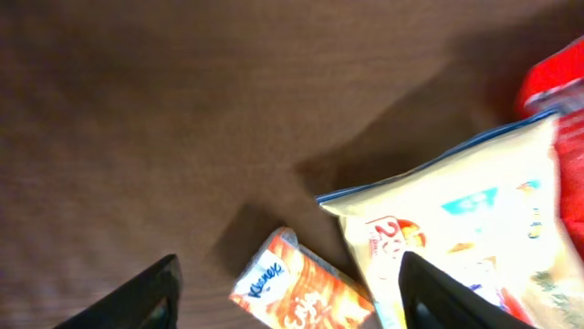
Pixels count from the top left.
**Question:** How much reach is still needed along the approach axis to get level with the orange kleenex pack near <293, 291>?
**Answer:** Around 5.4cm.

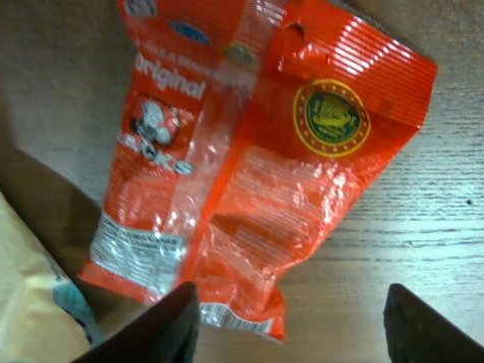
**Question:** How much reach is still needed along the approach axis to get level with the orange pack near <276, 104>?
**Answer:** Around 3.9cm.

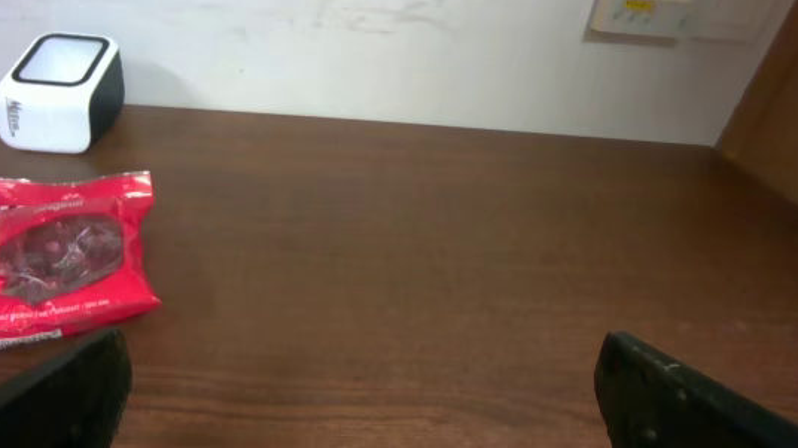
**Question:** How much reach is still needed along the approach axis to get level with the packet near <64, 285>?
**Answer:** Around 16.5cm.

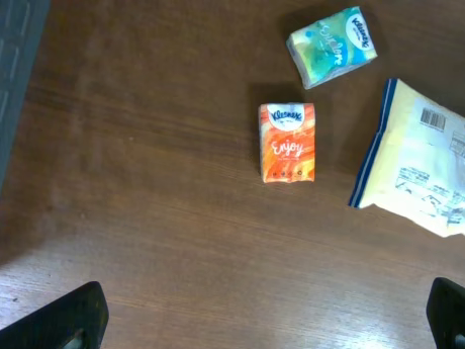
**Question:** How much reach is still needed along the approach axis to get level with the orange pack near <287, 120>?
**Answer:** Around 23.1cm.

